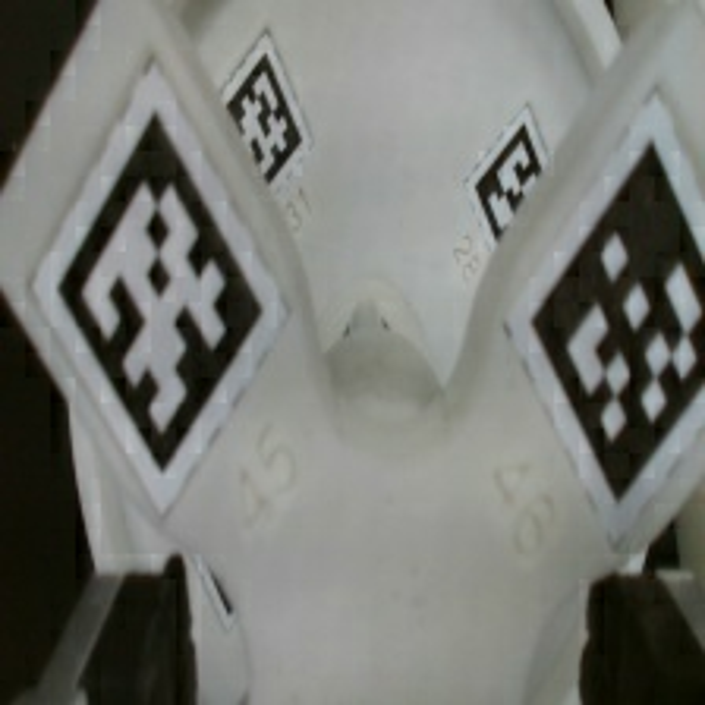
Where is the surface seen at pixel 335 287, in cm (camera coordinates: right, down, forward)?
(-0.8, -1.2, 17.9)

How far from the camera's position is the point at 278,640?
0.075 metres

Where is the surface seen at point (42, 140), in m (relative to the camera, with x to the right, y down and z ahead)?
(-0.040, -0.015, 0.063)

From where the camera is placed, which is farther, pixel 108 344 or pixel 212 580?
pixel 212 580

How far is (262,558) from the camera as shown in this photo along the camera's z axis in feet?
0.238

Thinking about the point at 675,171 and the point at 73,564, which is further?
the point at 73,564

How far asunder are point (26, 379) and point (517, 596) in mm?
184

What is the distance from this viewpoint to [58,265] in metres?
0.066

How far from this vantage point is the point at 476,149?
0.173 m

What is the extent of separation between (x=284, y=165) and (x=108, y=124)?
113 millimetres

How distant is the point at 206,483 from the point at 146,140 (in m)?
0.027

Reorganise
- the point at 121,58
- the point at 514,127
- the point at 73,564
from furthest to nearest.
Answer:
the point at 73,564 > the point at 514,127 > the point at 121,58

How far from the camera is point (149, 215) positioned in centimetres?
6.5

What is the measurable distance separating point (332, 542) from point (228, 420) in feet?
0.059

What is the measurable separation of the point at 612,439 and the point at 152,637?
6.6 centimetres

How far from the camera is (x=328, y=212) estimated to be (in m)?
0.176

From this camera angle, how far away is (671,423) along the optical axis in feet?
0.233

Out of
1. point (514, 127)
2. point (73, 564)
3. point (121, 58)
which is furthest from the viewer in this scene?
point (73, 564)

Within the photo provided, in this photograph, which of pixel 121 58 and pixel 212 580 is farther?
pixel 212 580

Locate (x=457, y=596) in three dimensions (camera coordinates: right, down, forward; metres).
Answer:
(0.015, 0.021, 0.074)

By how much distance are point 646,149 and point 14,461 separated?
0.211 meters

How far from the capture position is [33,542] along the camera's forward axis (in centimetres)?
19.2

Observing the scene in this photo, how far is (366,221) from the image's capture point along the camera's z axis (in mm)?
176
